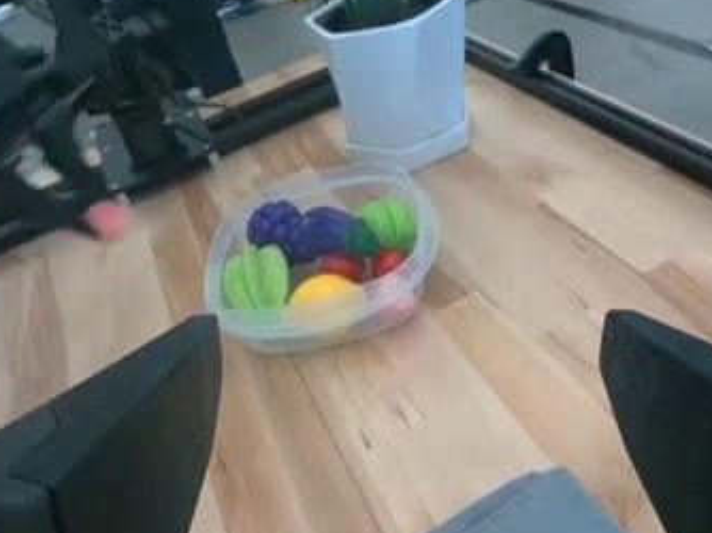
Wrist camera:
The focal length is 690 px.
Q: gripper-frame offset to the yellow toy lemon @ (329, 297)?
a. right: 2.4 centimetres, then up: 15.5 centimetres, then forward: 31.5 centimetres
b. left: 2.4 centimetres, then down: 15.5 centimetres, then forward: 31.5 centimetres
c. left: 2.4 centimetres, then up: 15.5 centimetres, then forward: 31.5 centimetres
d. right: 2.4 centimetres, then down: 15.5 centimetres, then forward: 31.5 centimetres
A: b. left: 2.4 centimetres, then down: 15.5 centimetres, then forward: 31.5 centimetres
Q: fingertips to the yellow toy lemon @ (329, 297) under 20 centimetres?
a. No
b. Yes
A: a. No
